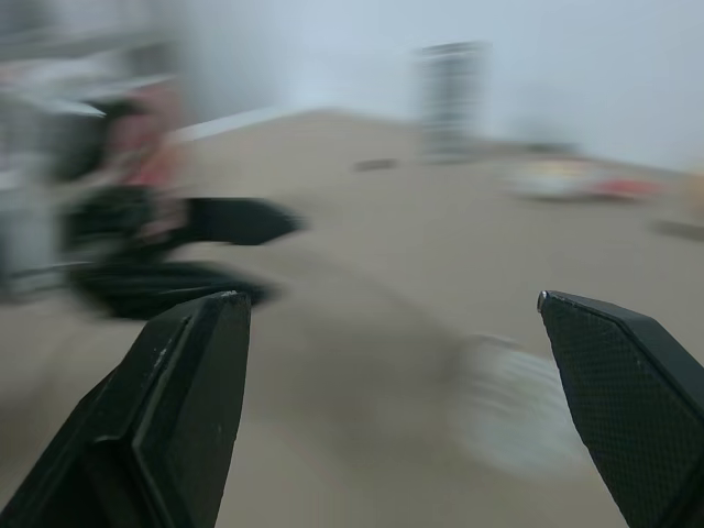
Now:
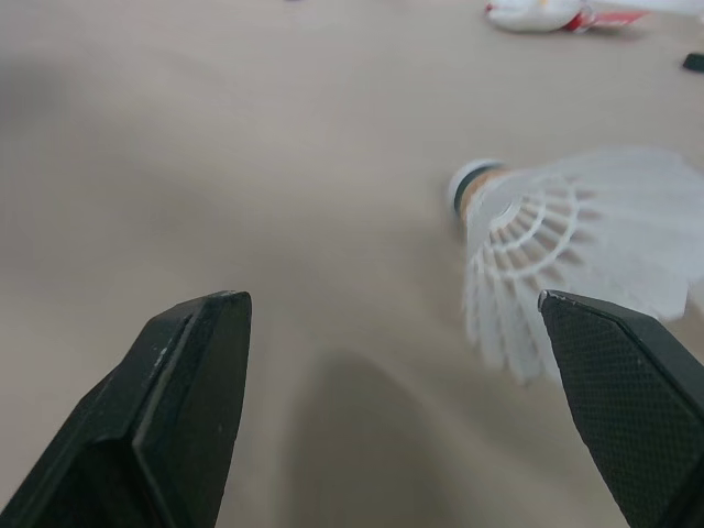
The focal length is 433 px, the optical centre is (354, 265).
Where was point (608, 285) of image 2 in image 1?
[561, 416]
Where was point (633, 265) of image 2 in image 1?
hidden
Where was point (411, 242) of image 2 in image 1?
[449, 378]
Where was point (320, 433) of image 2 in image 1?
[394, 493]
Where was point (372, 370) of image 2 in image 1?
[422, 459]
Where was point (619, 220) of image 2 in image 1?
hidden
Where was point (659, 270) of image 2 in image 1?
hidden
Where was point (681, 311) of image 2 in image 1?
hidden
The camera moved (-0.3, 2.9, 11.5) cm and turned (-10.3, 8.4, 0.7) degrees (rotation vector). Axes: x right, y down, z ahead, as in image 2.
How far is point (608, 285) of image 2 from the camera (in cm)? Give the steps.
Same point in image 1: (561, 416)
Lens distortion: small
With the camera's turn undone = (561, 416) rotated by (10.3, -8.4, -0.7) degrees = (482, 325)
Shift in x = 482 - 608 = -126 px
Pixels from centre = 482 - 354 = 128 px
Depth = (focal length * move right - pixels from centre * move ahead) / shift = (433 * (-0.3) - 128 * 11.5) / (-126) = (-129.9 - 1472) / (-126) = -1601.9 / (-126) = 12.7 cm
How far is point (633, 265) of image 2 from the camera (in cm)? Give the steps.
Same point in image 1: hidden, so can't triangulate
Estimated depth ≈ 12.8 cm
